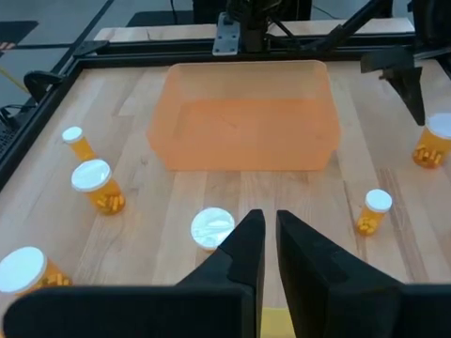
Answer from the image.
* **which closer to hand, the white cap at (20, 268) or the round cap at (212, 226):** The round cap
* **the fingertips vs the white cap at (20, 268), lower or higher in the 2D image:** Higher
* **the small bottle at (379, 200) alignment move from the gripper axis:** Right: 132 mm, down: 81 mm
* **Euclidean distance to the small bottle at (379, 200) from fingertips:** 248 mm
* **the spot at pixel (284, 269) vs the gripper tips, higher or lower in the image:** Lower
